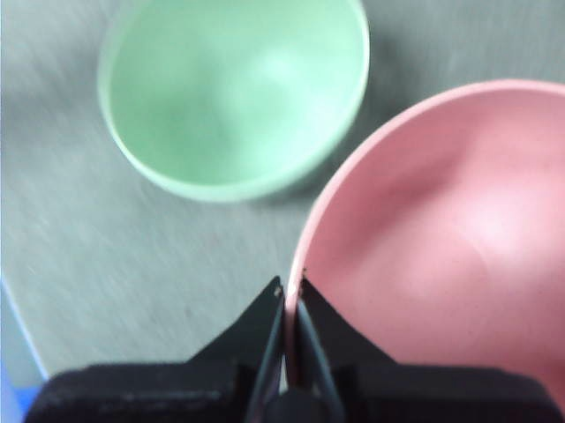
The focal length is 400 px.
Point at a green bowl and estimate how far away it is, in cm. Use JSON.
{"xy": [228, 96], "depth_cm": 28.1}
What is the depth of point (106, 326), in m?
0.265
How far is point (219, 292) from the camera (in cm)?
25.8
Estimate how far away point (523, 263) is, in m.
0.162
